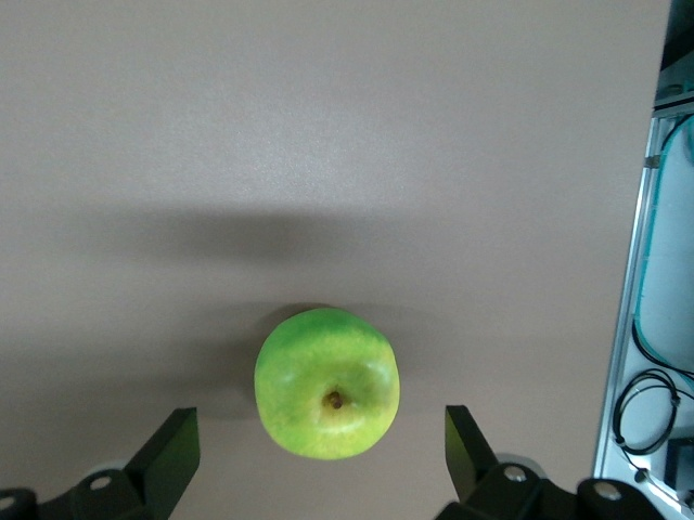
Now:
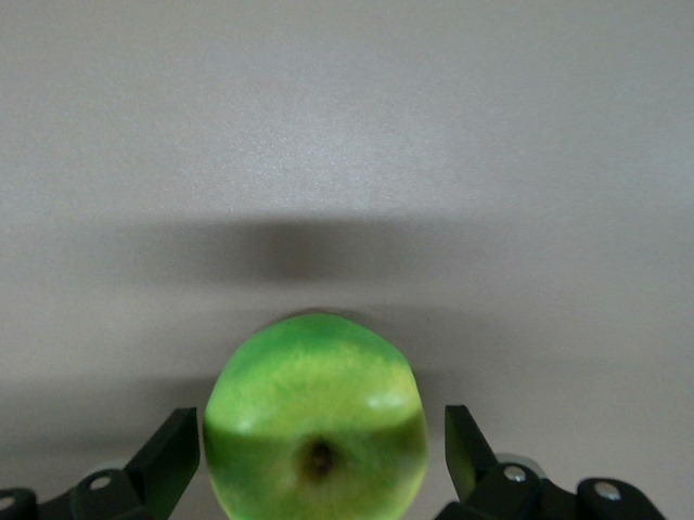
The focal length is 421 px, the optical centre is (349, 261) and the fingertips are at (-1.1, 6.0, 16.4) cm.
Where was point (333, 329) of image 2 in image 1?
[344, 319]
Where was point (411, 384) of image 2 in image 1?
[392, 355]
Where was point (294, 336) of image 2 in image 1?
[320, 322]
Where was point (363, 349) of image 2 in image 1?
[364, 332]
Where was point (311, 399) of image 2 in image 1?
[335, 361]
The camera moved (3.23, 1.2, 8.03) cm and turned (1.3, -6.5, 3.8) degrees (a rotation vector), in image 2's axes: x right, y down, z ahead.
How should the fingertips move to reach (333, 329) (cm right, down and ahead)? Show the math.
Same point in image 1: (344, 319)
Lens distortion: small
Without the rotation = (344, 319) rotated by (-1.3, 6.5, -3.8) degrees = (396, 328)
Disparity in x = 396 − 333 = 63 px
Pixels from centre = 396 − 349 = 47 px
Depth = (focal length × move right − pixels from centre × move ahead) ÷ disparity = (421 × 3.23 − 47 × 8.03) ÷ 63 = (1359.83 − 377.41) ÷ 63 = 982.42 ÷ 63 = 15.6 cm
Right of the camera = (x − centre x) × depth ÷ focal length = (333 − 349) × 15.6 ÷ 421 = -0.6 cm
Down from the camera = (y − centre y) × depth ÷ focal length = (329 − 261) × 15.6 ÷ 421 = 2.5 cm
From the fingertips = (right, down, depth) − fingertips = (-0.6, 2.5, 15.6) − (-1.1, 6.0, 16.4) = (0.5, -3.5, -0.8) cm
Between the fingers? no
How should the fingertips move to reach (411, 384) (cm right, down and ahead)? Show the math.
Same point in image 1: (392, 355)
Lens distortion: small
Without the rotation = (392, 355) rotated by (-1.3, 6.5, -3.8) degrees = (448, 362)
Disparity in x = 448 − 411 = 37 px
Pixels from centre = 448 − 349 = 99 px
Depth = (focal length × move right − pixels from centre × move ahead) ÷ disparity = (421 × 3.23 − 99 × 8.03) ÷ 37 = (1359.83 − 794.97) ÷ 37 = 564.86 ÷ 37 = 15.3 cm
Right of the camera = (x − centre x) × depth ÷ focal length = (411 − 349) × 15.3 ÷ 421 = 2.3 cm
Down from the camera = (y − centre y) × depth ÷ focal length = (384 − 261) × 15.3 ÷ 421 = 4.5 cm
From the fingertips = (right, down, depth) − fingertips = (2.3, 4.5, 15.3) − (-1.1, 6.0, 16.4) = (3.4, -1.5, -1.1) cm
Between the fingers? maybe
